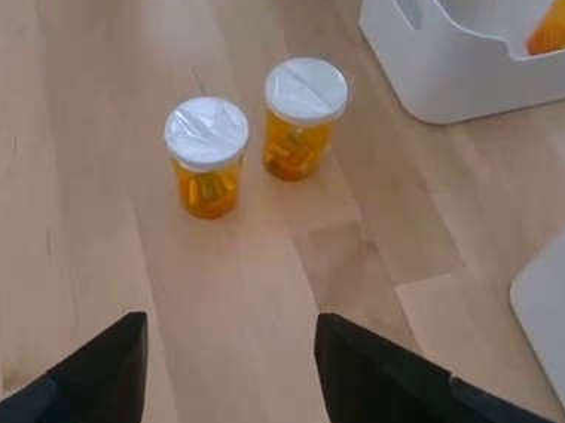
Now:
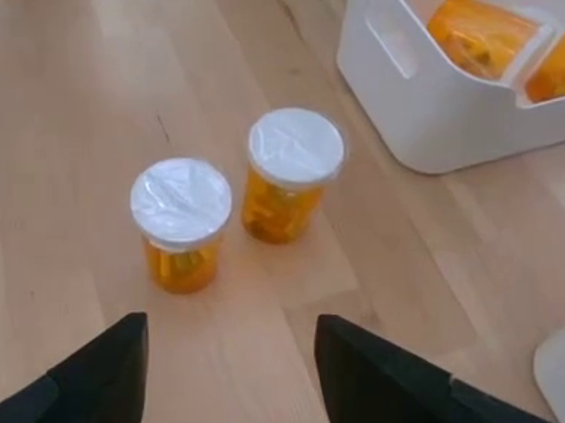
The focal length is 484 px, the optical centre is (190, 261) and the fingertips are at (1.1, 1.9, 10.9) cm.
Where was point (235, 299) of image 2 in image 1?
[254, 226]
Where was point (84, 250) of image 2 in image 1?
[126, 179]
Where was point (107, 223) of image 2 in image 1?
[147, 156]
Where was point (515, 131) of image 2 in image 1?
[514, 83]
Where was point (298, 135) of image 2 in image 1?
[308, 79]
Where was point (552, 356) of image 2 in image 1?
[524, 284]
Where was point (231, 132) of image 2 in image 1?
[255, 80]
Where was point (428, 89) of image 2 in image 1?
[430, 41]
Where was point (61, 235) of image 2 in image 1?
[108, 166]
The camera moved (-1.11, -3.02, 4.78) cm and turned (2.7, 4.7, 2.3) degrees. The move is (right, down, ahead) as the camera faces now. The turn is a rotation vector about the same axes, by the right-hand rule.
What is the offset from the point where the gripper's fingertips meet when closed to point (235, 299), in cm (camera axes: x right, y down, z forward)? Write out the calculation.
Match in image 1: (254, 226)
Lens distortion: small
Without the rotation = (254, 226) rotated by (-2.7, -4.7, -2.3) degrees = (213, 247)
Parallax in y = 247 − 299 = -52 px
Pixels from centre = 247 − 261 = -14 px
Depth = (focal length × move down − pixels from centre × move ahead) / parallax = (484 × (-3.02) − (-14) × 4.78) / (-52) = (-1461.68 − (-66.92)) / (-52) = -1394.76 / (-52) = 26.8 cm
Right of the camera = (x − centre x) × depth / focal length = (235 − 190) × 26.8 / 484 = 2.5 cm
Down from the camera = (y − centre y) × depth / focal length = (299 − 261) × 26.8 / 484 = 2.1 cm
From the fingertips = (right, down, depth) − fingertips = (2.5, 2.1, 26.8) − (1.1, 1.9, 10.9) = (1.4, 0.2, 15.9) cm
Between the fingers? no
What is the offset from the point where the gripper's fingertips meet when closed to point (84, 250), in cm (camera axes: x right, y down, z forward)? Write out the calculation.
Match in image 1: (126, 179)
Lens distortion: small
Without the rotation = (126, 179) rotated by (-2.7, -4.7, -2.3) degrees = (83, 205)
Parallax in y = 205 − 250 = -45 px
Pixels from centre = 205 − 261 = -56 px
Depth = (focal length × move down − pixels from centre × move ahead) / parallax = (484 × (-3.02) − (-56) × 4.78) / (-45) = (-1461.68 − (-267.68)) / (-45) = -1194 / (-45) = 26.5 cm
Right of the camera = (x − centre x) × depth / focal length = (84 − 190) × 26.5 / 484 = -5.8 cm
Down from the camera = (y − centre y) × depth / focal length = (250 − 261) × 26.5 / 484 = -0.6 cm
From the fingertips = (right, down, depth) − fingertips = (-5.8, -0.6, 26.5) − (1.1, 1.9, 10.9) = (-6.9, -2.5, 15.6) cm
Between the fingers? no
